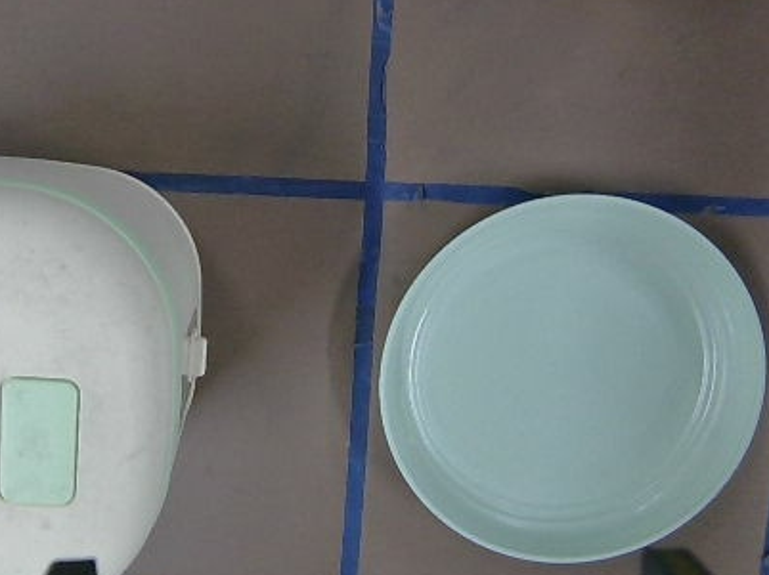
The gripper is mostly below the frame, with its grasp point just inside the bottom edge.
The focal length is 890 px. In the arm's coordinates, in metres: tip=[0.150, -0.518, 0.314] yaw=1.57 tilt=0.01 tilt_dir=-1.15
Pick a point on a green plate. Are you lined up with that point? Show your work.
Green plate: pixel (572, 371)
Going straight down, the gripper lands at: (326, 290)
Gap right in the picture ≈ 0.133 m
Gap up in the picture ≈ -0.046 m
Picture right, in the arm's axes = (cos(yaw), sin(yaw)) = (cos(1.57), sin(1.57)) = (0.001, 1.000)
Picture up, in the arm's axes = (-sin(yaw), cos(yaw)) = (-1.000, 0.001)
Move = gap right × picture right + gap up × picture up = 0.133 × (0.001, 1.000) + (-0.046) × (-1.000, 0.001) = (0.046, 0.133) m
Goal = tip + move = (0.150, -0.518) + (0.046, 0.133) = (0.196, -0.385) m
Distance to move = √(0.046² + 0.133²) = 0.141 m
Lined up (within 0.02 m)? 0.141 ≥ 0.02, so no
